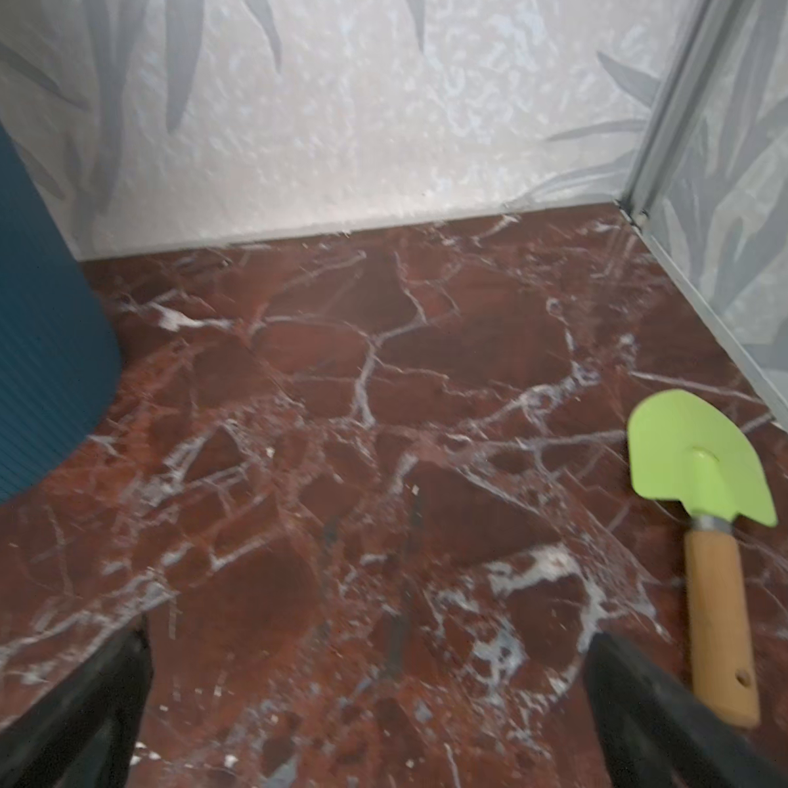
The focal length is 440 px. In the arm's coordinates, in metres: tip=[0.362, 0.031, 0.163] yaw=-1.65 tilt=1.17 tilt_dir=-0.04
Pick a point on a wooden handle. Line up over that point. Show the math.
Wooden handle: pixel (725, 682)
Going straight down, the gripper lands at: (383, 730)
Gap right in the image ≈ 0.153 m
Gap up in the image ≈ 0.013 m
Image right, in the arm's axes = (cos(yaw), sin(yaw)) = (cos(-1.65), sin(-1.65)) = (-0.079, -0.997)
Image up, in the arm's axes = (-sin(yaw), cos(yaw)) = (0.997, -0.079)
Move = gap right × image right + gap up × image up = 0.153 × (-0.079, -0.997) + 0.013 × (0.997, -0.079) = (0.001, -0.154) m
Goal = tip + move = (0.362, 0.031) + (0.001, -0.154) = (0.363, -0.123) m
Distance to move = √(0.001² + (-0.154)²) = 0.154 m
Lined up already (within 0.02 m)? 0.154 ≥ 0.02, so no
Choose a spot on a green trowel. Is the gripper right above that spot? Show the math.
Green trowel: pixel (695, 461)
Going straight down, the gripper lands at: (383, 730)
Gap right in the image ≈ 0.193 m
Gap up in the image ≈ 0.121 m
Image right, in the arm's axes = (cos(yaw), sin(yaw)) = (cos(-1.65), sin(-1.65)) = (-0.079, -0.997)
Image up, in the arm's axes = (-sin(yaw), cos(yaw)) = (0.997, -0.079)
Move = gap right × image right + gap up × image up = 0.193 × (-0.079, -0.997) + 0.121 × (0.997, -0.079) = (0.105, -0.202) m
Goal = tip + move = (0.362, 0.031) + (0.105, -0.202) = (0.467, -0.171) m
Distance to move = √(0.105² + (-0.202)²) = 0.228 m
Lined up (within 0.02 m)? 0.228 ≥ 0.02, so no
